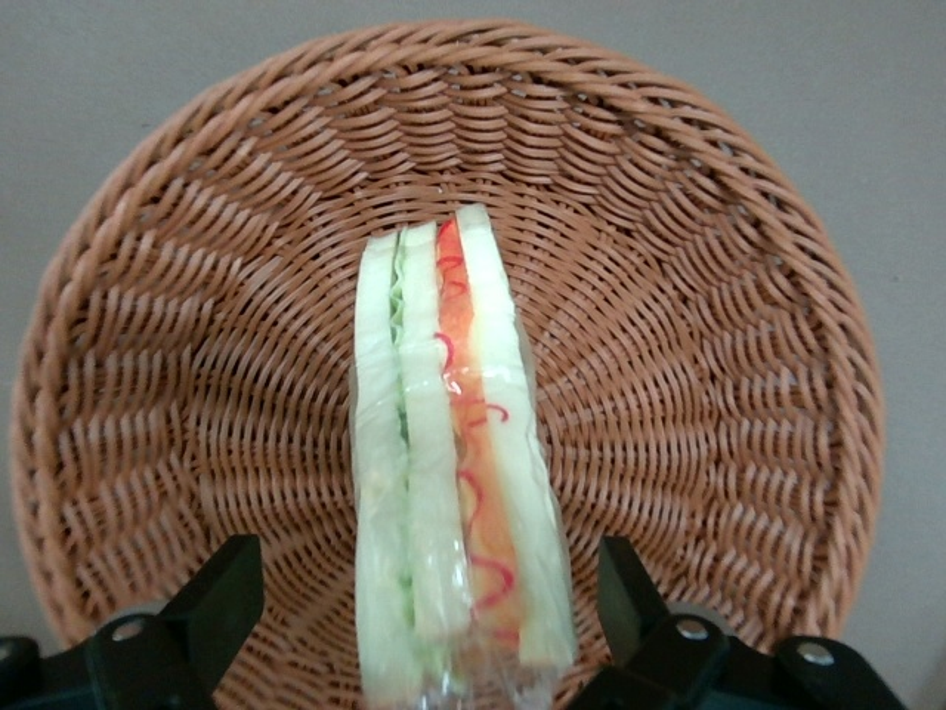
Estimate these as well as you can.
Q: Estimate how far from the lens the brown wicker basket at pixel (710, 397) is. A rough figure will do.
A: The depth of the brown wicker basket at pixel (710, 397) is 0.24 metres.
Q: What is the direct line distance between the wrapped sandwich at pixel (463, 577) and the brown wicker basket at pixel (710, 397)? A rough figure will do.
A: The direct distance between the wrapped sandwich at pixel (463, 577) and the brown wicker basket at pixel (710, 397) works out to 0.15 metres.
